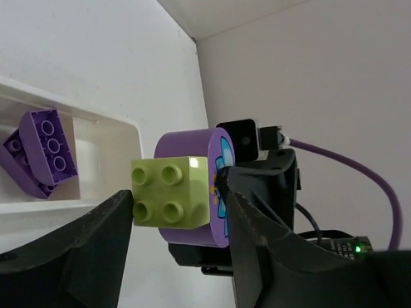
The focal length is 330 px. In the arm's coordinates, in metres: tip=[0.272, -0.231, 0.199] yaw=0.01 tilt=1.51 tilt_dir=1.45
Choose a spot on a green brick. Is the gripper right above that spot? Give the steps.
Green brick: at (168, 193)
Where the gripper would land: (184, 197)
Error right in the image ~ -0.008 m
Error up in the image ~ -0.001 m
Image right, in the arm's axes = (cos(yaw), sin(yaw)) = (cos(0.01), sin(0.01)) = (1.000, 0.010)
Image up, in the arm's axes = (-sin(yaw), cos(yaw)) = (-0.010, 1.000)
Move = error right * image right + error up * image up = -0.008 * (1.000, 0.010) + (-0.001) * (-0.010, 1.000) = (-0.008, -0.001) m
New position = tip + move = (0.272, -0.231) + (-0.008, -0.001) = (0.264, -0.232) m
Length of the move = sqrt((-0.008)**2 + (-0.001)**2) = 0.008 m
Lined up (within 0.02 m)? 0.008 < 0.02, so yes
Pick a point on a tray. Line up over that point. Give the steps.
Tray: at (54, 98)
Where the gripper would land: (184, 197)
Error right in the image ~ 0.013 m (measured in the arm's xy plane; from this camera angle, the point appears left of the landing spot)
Error up in the image ~ 0.126 m
Image right, in the arm's axes = (cos(yaw), sin(yaw)) = (cos(0.01), sin(0.01)) = (1.000, 0.010)
Image up, in the arm's axes = (-sin(yaw), cos(yaw)) = (-0.010, 1.000)
Move = error right * image right + error up * image up = 0.013 * (1.000, 0.010) + 0.126 * (-0.010, 1.000) = (0.012, 0.126) m
New position = tip + move = (0.272, -0.231) + (0.012, 0.126) = (0.284, -0.105) m
Length of the move = sqrt(0.012**2 + 0.126**2) = 0.127 m
Lined up before moving (within 0.02 m)? 0.127 >= 0.02, so no
